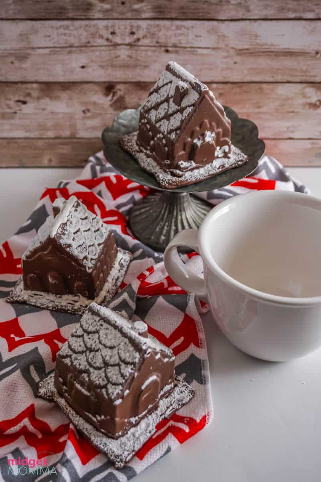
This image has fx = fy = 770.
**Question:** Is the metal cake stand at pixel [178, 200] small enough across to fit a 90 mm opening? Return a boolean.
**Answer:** false

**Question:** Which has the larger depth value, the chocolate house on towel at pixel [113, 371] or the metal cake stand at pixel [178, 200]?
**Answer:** The metal cake stand, it's more distant.

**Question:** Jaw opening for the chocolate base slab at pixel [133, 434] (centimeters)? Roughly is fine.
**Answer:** Best guess: 7 cm.

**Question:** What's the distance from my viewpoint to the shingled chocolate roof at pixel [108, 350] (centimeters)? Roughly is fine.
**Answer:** Close to 53 cm.

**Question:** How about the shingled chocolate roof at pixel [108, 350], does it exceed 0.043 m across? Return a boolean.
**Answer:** true

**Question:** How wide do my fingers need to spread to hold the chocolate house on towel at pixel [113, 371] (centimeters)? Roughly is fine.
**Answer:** I'd estimate 8 cm.

